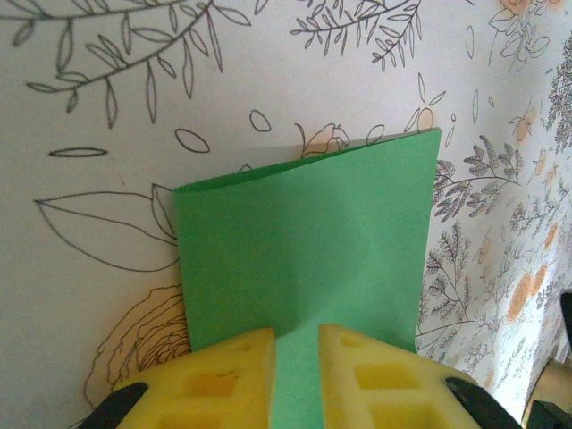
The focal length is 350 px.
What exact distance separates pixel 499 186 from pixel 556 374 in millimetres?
380

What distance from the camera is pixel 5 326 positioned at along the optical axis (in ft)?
0.178

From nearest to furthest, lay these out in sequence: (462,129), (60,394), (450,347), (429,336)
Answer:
(60,394) < (462,129) < (429,336) < (450,347)

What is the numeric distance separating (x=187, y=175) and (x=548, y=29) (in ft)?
0.592

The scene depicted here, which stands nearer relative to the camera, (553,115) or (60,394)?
(60,394)

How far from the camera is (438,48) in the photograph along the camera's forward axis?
107mm

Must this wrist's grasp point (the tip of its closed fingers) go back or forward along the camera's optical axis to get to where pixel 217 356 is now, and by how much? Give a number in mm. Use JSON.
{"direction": "back", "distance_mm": 19}

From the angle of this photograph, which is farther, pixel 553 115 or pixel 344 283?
pixel 553 115

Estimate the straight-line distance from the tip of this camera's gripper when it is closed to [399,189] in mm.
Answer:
56

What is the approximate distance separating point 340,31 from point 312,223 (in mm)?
46

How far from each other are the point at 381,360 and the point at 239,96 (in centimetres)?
6.1

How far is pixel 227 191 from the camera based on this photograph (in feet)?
0.233

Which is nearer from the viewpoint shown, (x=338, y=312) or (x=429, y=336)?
(x=338, y=312)

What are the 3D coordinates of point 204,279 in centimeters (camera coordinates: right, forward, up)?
(-1.8, 7.4, -1.4)

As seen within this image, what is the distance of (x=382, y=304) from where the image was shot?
0.124 meters

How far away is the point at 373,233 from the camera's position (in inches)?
4.25

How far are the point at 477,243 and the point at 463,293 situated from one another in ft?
0.088

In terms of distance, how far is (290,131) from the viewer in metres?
0.079

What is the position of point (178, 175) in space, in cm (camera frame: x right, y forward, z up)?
(-2.1, 6.5, 0.7)

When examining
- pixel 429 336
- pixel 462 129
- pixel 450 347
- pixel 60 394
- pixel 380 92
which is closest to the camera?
pixel 60 394

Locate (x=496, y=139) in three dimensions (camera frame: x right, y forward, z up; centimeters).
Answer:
(9.2, 15.3, 3.3)

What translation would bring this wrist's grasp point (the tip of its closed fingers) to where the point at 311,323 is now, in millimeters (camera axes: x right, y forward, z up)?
(5, 7, 3)

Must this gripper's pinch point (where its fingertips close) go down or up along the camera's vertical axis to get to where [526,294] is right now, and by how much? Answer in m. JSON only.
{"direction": "down", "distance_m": 0.026}

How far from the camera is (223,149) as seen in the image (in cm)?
7.0

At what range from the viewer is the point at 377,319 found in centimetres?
12.5

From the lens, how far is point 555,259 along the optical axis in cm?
29.6

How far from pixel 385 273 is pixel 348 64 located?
0.226ft
